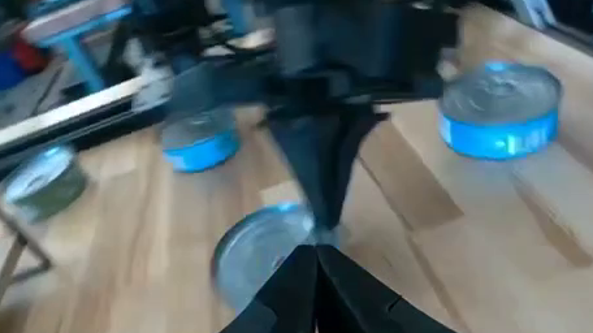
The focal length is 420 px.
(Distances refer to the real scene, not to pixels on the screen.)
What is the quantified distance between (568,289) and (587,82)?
0.685ft

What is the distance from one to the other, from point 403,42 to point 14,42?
4556 mm

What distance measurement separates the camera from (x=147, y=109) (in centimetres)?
52.1

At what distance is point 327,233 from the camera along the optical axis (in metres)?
0.278

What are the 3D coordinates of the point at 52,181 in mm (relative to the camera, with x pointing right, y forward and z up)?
(-253, 425, -16)

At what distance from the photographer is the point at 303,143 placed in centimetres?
25.3

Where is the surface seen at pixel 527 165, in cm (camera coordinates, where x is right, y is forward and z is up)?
(16.4, 30.6, 0.0)

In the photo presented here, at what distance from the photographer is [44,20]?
1388mm

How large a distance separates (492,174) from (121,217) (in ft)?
1.063

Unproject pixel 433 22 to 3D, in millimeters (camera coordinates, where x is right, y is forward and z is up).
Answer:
(65, 207, 68)

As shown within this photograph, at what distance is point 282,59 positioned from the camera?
9.55 inches

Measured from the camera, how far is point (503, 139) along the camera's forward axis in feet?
1.005

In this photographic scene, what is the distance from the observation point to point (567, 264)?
0.788ft

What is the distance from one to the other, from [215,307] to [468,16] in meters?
0.443

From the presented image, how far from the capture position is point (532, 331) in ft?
0.712

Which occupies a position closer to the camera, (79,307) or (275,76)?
(275,76)

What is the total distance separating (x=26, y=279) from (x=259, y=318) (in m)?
0.388

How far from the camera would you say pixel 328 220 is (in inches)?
10.60

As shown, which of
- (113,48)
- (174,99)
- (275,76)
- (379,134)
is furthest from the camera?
(113,48)

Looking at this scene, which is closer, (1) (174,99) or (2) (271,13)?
(1) (174,99)

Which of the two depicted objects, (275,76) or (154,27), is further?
(154,27)

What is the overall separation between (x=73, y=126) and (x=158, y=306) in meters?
0.367

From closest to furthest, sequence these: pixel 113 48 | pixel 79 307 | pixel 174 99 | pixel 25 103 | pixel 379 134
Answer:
pixel 174 99
pixel 79 307
pixel 379 134
pixel 113 48
pixel 25 103
